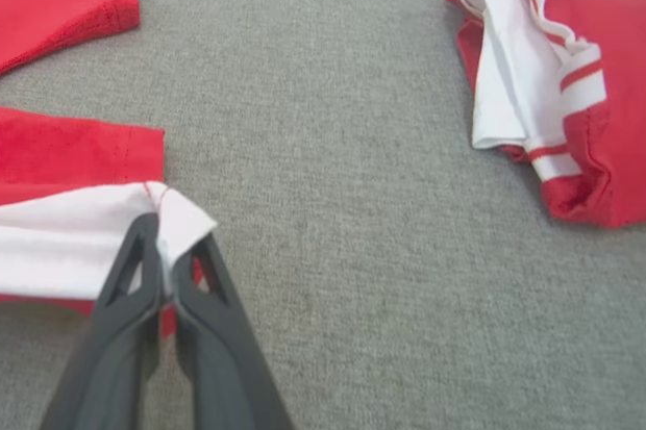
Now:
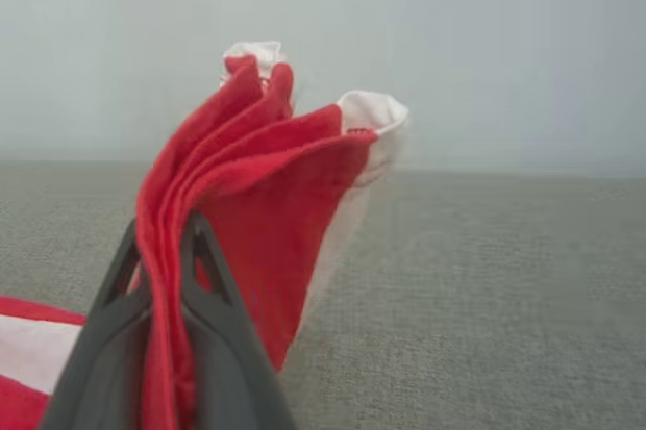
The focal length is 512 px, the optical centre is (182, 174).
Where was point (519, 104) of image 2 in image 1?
out of view
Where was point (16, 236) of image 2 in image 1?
out of view
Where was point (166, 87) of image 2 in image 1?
out of view
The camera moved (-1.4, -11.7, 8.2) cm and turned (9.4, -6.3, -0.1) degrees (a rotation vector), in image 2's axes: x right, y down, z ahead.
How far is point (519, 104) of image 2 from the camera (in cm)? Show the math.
In image 1: out of view, so can't triangulate
Estimated depth ≈ 42.6 cm
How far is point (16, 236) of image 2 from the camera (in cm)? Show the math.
In image 1: out of view, so can't triangulate
Estimated depth ≈ 28.4 cm
